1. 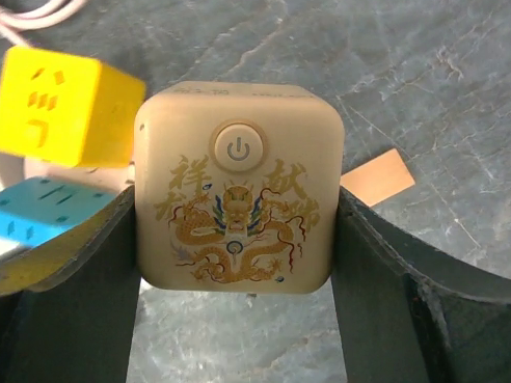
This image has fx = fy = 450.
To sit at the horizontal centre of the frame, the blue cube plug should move right.
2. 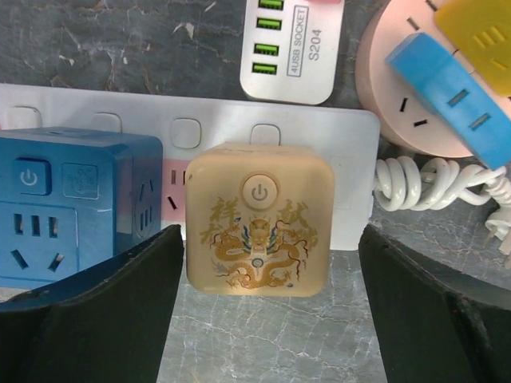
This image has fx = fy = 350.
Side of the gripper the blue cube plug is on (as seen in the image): right
